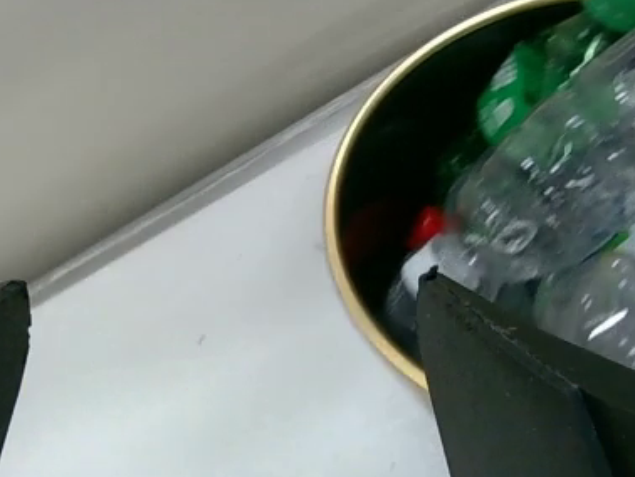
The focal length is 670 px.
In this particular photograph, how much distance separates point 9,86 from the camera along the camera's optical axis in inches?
23.07

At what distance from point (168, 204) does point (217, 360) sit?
21.2cm

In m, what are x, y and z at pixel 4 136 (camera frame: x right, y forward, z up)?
(-0.312, 0.627, 0.101)

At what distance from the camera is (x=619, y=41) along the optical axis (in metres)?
0.298

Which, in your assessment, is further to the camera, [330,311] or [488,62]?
[330,311]

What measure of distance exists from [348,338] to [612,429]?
514mm

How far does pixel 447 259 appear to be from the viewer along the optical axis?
33.0 cm

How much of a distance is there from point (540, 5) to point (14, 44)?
44.1 centimetres

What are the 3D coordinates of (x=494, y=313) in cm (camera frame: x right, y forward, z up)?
(3.1, 12.1, -1.3)

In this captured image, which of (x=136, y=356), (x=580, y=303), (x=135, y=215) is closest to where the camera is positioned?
(x=580, y=303)

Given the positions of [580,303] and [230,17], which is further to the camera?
[230,17]

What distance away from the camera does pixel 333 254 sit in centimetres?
31.3

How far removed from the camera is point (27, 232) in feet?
2.419

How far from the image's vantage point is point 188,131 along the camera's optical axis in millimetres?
710

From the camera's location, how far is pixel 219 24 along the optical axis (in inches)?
24.41

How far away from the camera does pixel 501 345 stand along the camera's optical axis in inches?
4.12

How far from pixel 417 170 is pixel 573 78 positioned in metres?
0.113
